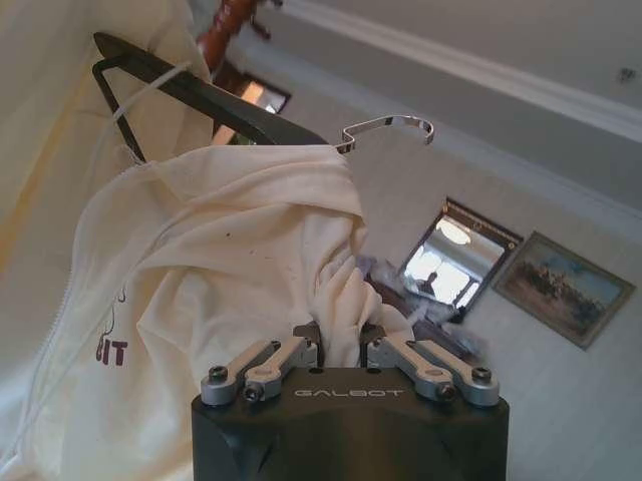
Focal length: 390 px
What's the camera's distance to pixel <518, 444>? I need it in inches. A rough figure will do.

That's 120in.

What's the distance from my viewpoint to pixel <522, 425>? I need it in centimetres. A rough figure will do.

That's 307cm.

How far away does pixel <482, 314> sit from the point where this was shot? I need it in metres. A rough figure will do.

I'd estimate 3.38m.

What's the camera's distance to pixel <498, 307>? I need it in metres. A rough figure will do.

Depth: 3.34m.

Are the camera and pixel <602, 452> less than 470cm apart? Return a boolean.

True

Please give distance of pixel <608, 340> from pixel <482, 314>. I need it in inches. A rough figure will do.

Just about 36in.

